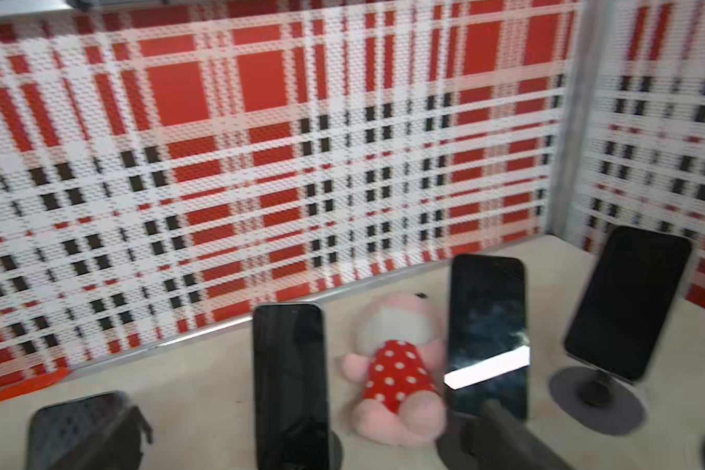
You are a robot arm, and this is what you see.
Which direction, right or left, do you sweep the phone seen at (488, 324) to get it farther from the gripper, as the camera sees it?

Right

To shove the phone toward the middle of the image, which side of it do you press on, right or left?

Right

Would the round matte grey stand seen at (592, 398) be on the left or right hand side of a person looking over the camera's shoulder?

Right

